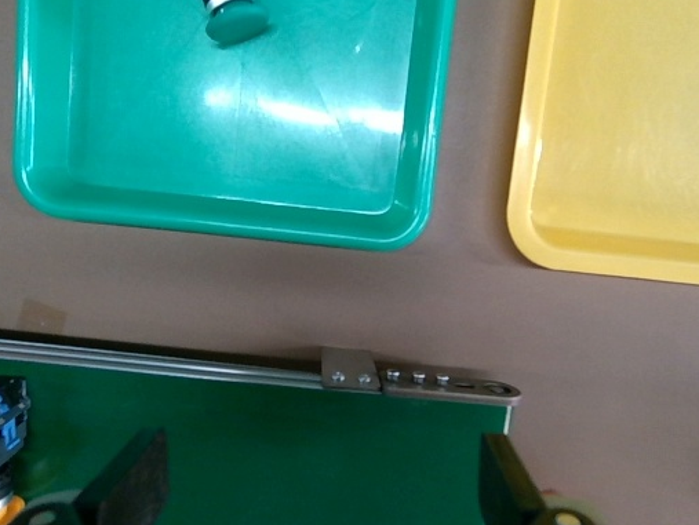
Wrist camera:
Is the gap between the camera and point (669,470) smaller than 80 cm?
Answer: yes
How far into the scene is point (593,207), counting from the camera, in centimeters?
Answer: roughly 35.2 cm
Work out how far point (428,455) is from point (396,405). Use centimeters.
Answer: roughly 3.6 cm
